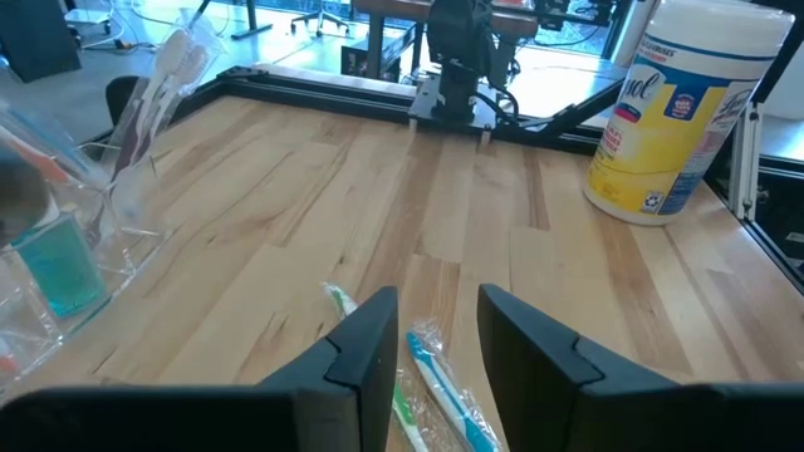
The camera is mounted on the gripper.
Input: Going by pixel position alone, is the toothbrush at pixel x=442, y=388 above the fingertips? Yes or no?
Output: no
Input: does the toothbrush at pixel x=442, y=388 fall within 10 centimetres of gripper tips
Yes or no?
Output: no
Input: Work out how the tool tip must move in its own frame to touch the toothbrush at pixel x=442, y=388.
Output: 1.4 centimetres right, 12.9 centimetres down, 11.3 centimetres forward
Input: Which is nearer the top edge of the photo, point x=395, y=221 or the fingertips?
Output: point x=395, y=221
